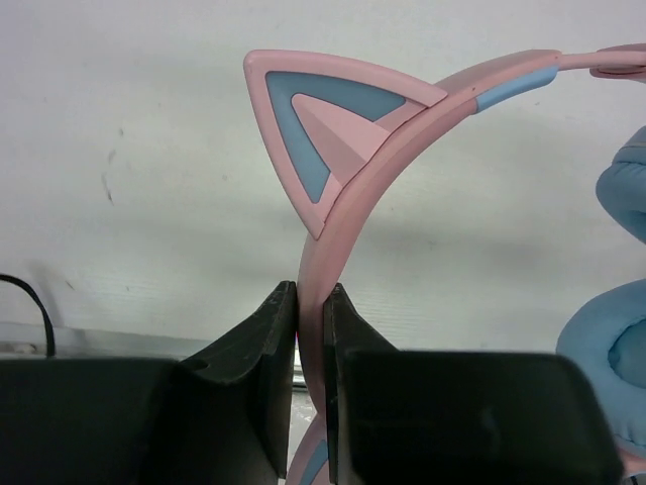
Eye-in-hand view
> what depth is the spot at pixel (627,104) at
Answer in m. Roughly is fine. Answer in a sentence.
The spot at pixel (627,104) sits 0.44 m from the camera.
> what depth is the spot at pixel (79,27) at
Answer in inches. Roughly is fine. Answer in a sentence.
The z-distance from the camera to the spot at pixel (79,27) is 13 in.
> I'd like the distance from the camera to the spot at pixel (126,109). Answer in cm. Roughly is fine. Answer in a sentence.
The z-distance from the camera to the spot at pixel (126,109) is 33 cm.
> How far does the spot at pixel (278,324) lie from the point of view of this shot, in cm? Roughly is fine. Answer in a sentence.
Seen from the camera, the spot at pixel (278,324) lies at a depth of 10 cm.
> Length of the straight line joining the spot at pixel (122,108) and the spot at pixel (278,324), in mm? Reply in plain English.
Straight-line distance, the spot at pixel (122,108) to the spot at pixel (278,324): 311 mm.
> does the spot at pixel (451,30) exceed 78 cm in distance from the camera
no
